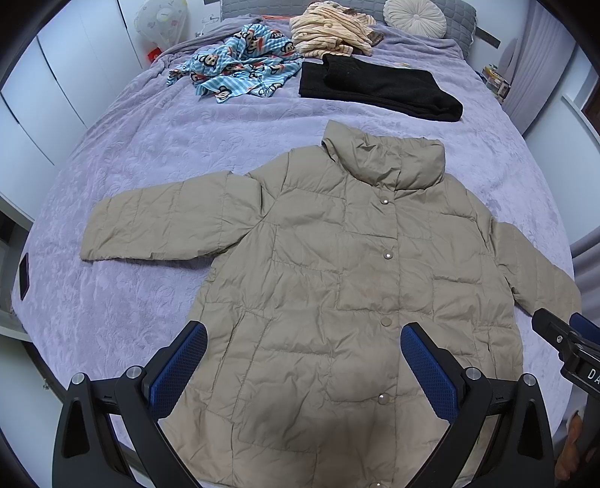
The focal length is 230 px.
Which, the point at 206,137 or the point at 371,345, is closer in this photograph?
the point at 371,345

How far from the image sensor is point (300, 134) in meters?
0.445

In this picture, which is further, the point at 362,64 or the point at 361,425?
the point at 362,64

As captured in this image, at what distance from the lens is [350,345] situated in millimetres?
255

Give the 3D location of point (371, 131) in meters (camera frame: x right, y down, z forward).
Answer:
(0.156, -0.276, 0.443)

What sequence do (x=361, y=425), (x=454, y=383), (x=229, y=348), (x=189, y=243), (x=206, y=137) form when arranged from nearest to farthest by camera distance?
1. (x=454, y=383)
2. (x=361, y=425)
3. (x=229, y=348)
4. (x=189, y=243)
5. (x=206, y=137)

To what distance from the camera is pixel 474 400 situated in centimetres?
4.8

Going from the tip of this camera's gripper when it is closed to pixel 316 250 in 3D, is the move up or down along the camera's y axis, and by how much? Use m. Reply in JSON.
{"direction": "up", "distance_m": 0.044}

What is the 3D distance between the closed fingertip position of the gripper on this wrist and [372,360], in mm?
167

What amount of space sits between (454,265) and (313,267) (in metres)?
0.225

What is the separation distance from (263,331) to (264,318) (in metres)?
0.017

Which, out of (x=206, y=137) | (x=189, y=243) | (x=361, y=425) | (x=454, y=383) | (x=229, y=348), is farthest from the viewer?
(x=206, y=137)

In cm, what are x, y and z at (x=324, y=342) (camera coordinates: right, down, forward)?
(2.8, 10.3, 26.2)

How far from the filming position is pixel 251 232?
330mm

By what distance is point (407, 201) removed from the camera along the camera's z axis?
1.195 ft

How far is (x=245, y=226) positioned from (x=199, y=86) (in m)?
0.481

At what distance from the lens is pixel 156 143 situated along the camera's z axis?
0.453 m

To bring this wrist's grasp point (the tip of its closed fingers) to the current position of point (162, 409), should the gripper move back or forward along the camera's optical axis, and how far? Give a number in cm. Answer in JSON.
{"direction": "back", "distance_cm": 7.0}

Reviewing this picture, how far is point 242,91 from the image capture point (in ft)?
1.644

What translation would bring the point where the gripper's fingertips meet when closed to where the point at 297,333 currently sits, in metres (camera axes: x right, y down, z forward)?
(-0.004, 0.060, 0.142)

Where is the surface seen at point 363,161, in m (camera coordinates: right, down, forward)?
(0.102, -0.157, 0.352)

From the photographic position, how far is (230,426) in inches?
8.53

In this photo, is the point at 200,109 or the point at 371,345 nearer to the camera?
the point at 371,345

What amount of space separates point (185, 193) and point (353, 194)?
29.3cm

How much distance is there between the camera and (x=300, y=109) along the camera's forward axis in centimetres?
46.3

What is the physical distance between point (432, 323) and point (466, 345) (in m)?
0.067

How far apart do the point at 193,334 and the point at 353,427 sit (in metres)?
0.230
